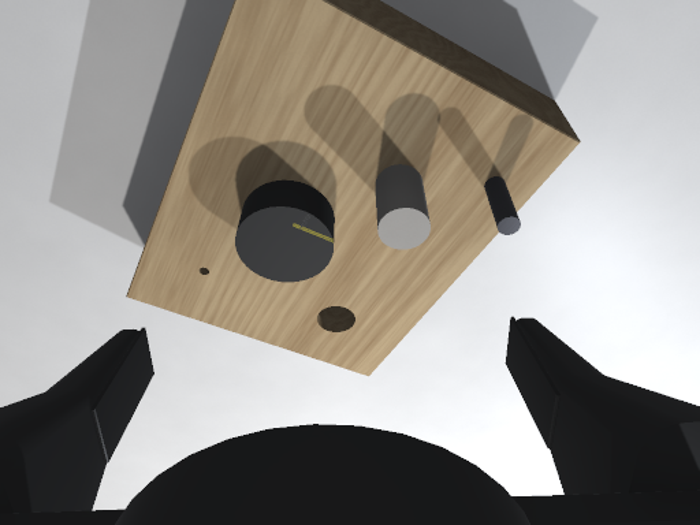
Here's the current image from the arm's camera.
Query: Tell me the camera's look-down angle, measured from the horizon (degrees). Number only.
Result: 48
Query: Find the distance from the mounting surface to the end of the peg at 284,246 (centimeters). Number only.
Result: 2
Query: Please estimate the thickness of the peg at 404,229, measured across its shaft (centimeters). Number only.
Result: 2
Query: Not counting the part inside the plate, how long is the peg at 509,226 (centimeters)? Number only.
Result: 3
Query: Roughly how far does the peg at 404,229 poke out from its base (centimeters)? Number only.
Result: 3
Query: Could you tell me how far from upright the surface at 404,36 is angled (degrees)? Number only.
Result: 1
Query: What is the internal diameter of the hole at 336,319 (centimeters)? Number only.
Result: 2
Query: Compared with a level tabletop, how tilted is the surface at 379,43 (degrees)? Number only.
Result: 0
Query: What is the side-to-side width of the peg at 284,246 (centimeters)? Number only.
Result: 4
